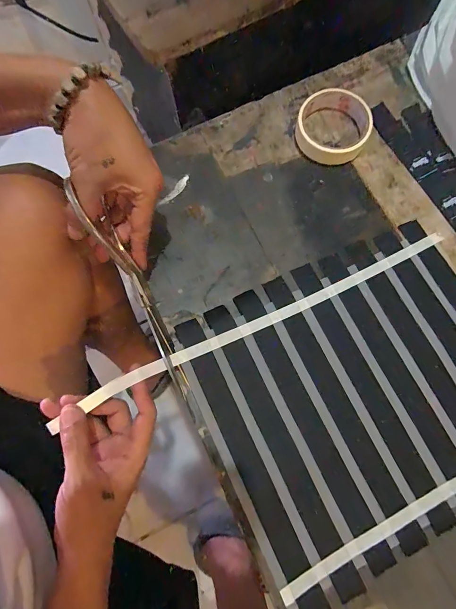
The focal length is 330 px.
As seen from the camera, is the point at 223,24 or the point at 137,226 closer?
the point at 137,226

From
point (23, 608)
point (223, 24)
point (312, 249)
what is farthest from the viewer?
point (223, 24)

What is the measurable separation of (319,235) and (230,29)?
1.027 feet

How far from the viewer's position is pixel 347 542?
11.99 inches

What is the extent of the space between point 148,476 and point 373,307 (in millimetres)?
570

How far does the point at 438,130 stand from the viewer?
16.39 inches

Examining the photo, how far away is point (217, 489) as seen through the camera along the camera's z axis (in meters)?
0.67

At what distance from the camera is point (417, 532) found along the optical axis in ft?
1.01

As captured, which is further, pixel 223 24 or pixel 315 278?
pixel 223 24

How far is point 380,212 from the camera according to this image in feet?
1.31

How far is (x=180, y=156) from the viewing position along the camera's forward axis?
1.356 feet

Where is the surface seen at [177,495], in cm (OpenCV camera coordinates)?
(-10.3, 39.0, 67.0)

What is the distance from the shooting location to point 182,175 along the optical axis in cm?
40.8

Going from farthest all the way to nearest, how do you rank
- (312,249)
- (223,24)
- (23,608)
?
(223,24) > (312,249) > (23,608)

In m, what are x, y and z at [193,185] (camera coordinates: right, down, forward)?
(-0.043, -0.149, 0.409)

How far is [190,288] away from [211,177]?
148 millimetres

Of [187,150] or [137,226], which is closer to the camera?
[137,226]

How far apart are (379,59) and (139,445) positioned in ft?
1.84

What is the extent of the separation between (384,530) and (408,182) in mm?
385

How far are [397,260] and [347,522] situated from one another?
28.1 cm

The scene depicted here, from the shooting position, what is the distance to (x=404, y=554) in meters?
0.30

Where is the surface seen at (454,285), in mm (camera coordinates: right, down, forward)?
(262, -22, 378)

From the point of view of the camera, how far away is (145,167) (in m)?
0.28
